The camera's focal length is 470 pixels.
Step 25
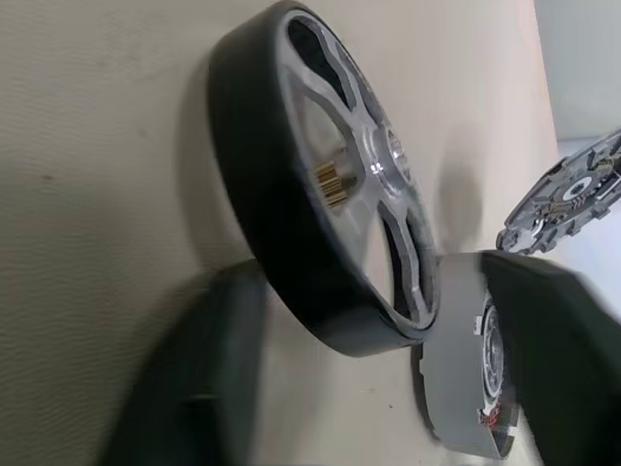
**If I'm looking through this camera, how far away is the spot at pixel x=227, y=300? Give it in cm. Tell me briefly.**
About 9.0cm from the camera.

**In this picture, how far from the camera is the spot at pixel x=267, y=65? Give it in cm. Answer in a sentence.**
It's roughly 8.7cm from the lens.

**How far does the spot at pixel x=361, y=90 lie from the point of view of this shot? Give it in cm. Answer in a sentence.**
It's 12.5cm away.

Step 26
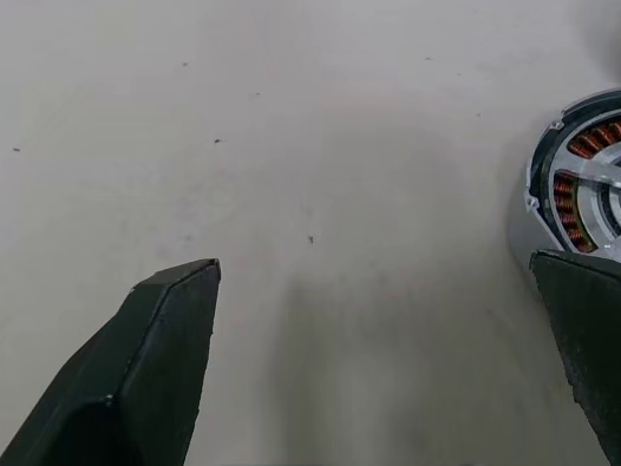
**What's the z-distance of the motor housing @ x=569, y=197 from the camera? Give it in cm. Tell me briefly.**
Depth: 14.4cm.

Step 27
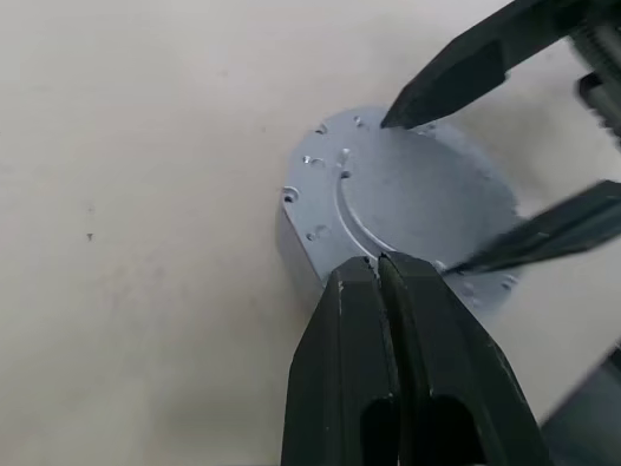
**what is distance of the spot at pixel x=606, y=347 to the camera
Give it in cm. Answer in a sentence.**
That's 18.7cm.

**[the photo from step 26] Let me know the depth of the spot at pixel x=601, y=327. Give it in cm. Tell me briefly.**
7.7cm from the camera.

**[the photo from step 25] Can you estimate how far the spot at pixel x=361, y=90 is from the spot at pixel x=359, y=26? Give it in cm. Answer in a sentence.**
I get 5.2cm.

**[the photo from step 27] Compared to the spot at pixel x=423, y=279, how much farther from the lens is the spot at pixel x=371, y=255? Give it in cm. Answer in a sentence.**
It's 6.7cm farther away.

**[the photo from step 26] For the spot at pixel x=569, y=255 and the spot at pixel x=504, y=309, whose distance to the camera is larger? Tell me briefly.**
Looks like the spot at pixel x=504, y=309.

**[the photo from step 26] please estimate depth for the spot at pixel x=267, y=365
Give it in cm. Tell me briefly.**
About 14.2cm.

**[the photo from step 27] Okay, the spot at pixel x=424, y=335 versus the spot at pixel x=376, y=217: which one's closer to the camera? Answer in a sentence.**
It's the spot at pixel x=424, y=335.

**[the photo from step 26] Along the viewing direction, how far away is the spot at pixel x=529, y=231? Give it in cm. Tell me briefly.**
Looks like 14.7cm.

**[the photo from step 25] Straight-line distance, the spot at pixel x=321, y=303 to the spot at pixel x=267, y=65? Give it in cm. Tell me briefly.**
Roughly 4.6cm.

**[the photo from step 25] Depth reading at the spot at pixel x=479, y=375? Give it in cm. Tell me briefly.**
17.7cm or so.

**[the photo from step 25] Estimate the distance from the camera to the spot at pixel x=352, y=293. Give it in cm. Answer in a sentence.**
It's about 8.7cm away.

